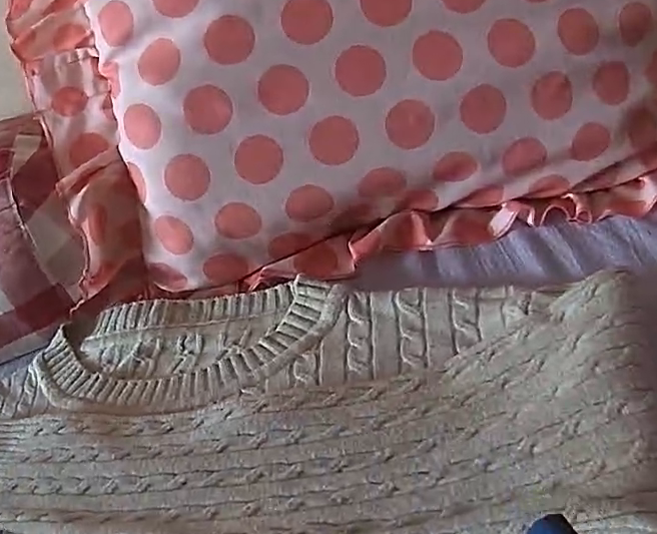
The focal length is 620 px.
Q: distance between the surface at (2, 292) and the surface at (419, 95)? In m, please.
~0.289 m
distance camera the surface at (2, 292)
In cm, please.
~37.0 cm
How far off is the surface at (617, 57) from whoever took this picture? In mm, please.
~329 mm
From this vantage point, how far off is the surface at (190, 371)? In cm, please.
~34.8 cm
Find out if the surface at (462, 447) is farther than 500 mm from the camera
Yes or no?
no
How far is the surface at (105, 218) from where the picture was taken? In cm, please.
~37.9 cm
